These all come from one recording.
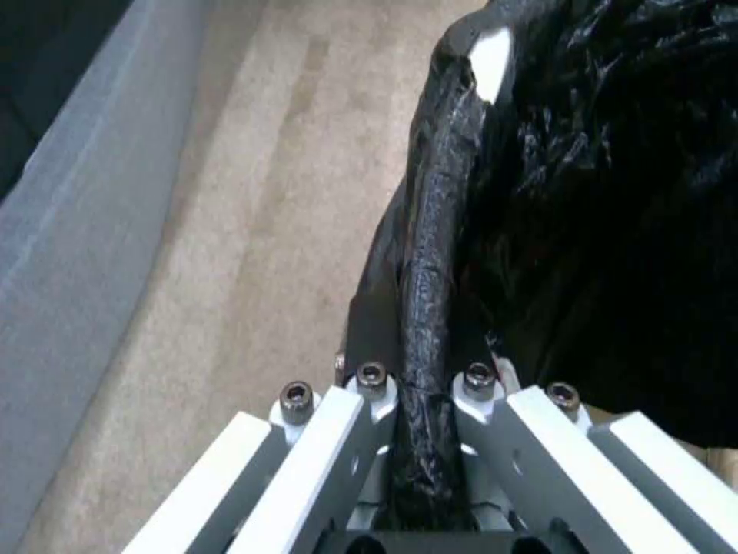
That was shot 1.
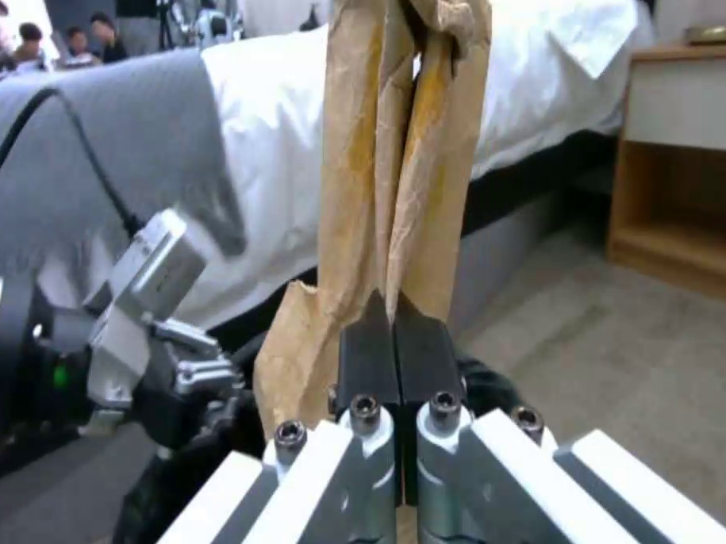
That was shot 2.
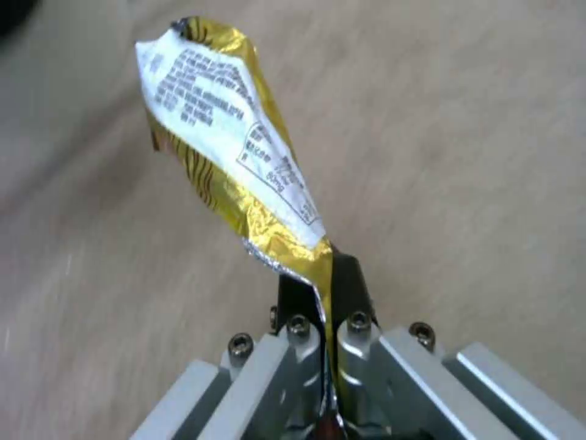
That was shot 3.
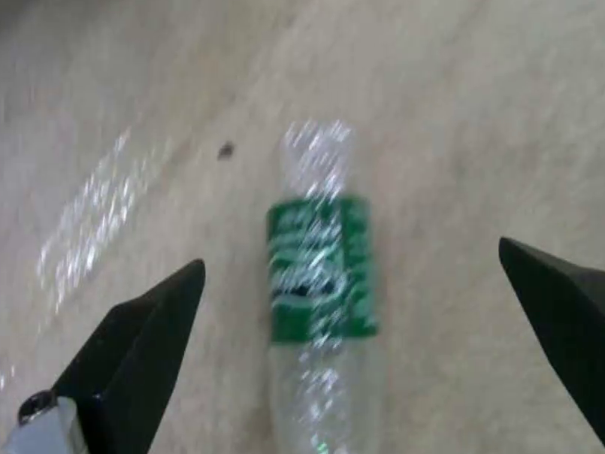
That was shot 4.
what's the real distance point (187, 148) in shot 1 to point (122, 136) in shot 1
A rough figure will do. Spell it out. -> seven inches
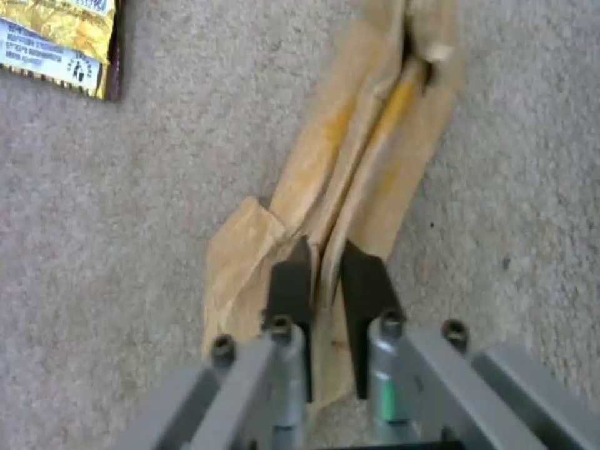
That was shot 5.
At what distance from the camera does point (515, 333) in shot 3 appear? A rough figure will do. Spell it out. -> ten inches
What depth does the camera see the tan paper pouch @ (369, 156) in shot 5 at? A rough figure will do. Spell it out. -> five inches
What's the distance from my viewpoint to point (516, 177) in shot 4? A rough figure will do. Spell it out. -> nine inches
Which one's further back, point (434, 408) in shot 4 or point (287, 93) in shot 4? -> point (287, 93) in shot 4
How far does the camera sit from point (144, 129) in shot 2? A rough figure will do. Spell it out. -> nineteen inches
